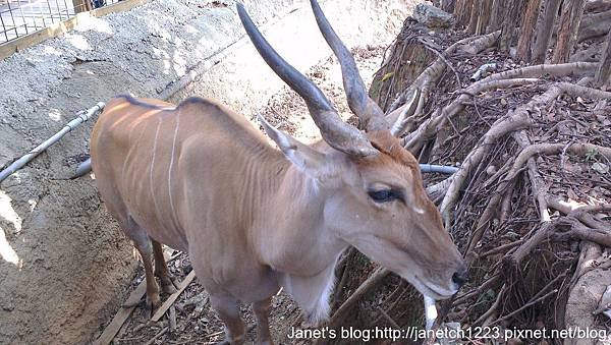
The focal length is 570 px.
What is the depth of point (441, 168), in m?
3.301
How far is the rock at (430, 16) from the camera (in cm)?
514.5
